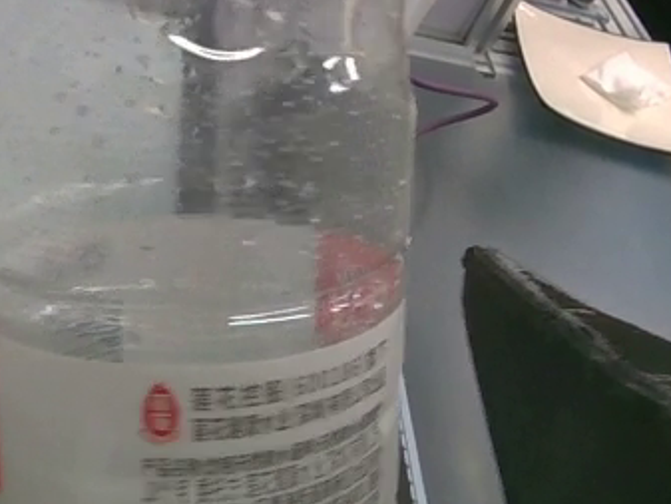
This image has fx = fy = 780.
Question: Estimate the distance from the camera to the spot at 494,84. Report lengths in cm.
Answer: 84

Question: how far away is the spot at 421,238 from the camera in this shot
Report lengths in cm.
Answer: 65

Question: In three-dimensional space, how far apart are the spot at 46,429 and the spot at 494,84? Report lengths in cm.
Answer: 81

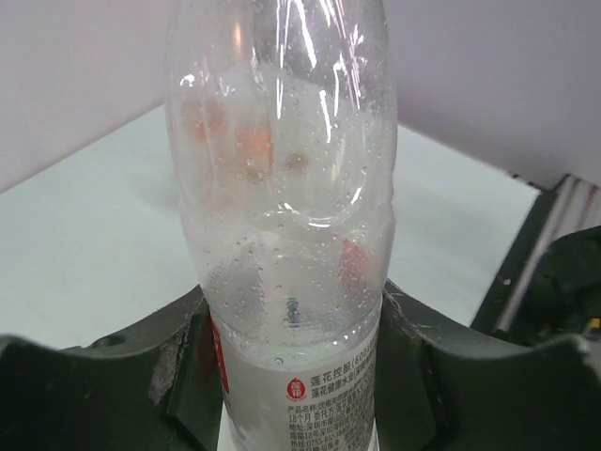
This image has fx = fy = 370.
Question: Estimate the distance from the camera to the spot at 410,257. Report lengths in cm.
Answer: 55

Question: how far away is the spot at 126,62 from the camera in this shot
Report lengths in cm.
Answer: 66

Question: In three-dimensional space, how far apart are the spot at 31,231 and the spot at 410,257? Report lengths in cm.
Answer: 58

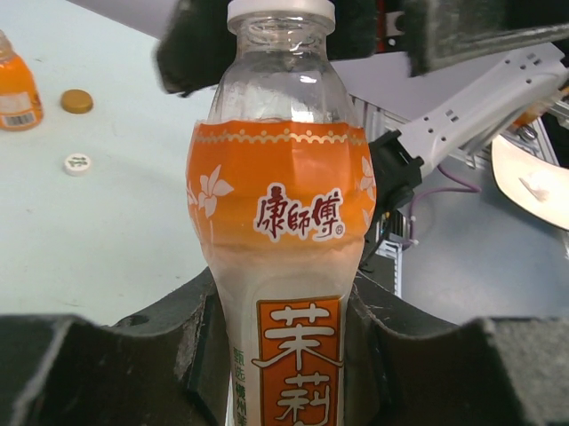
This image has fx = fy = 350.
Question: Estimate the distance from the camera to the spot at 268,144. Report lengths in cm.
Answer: 9

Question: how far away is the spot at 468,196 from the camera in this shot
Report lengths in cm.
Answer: 68

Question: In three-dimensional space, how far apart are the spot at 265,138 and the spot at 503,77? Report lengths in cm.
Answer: 43

